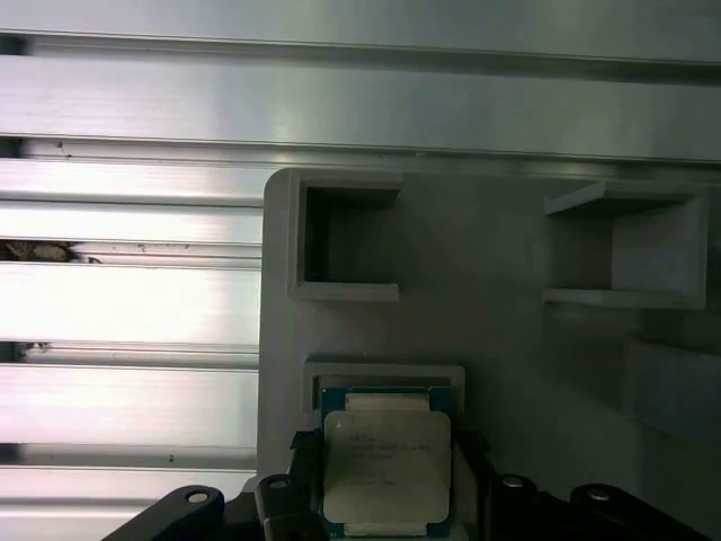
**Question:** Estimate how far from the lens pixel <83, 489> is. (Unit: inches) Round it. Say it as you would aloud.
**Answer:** seven inches

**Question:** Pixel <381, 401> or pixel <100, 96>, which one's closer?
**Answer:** pixel <381, 401>

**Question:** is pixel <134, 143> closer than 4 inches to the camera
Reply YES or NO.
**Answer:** NO

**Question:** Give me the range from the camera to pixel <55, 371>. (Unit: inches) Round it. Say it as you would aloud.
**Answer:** seven inches

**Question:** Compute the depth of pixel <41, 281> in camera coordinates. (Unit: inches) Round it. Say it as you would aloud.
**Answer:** seven inches

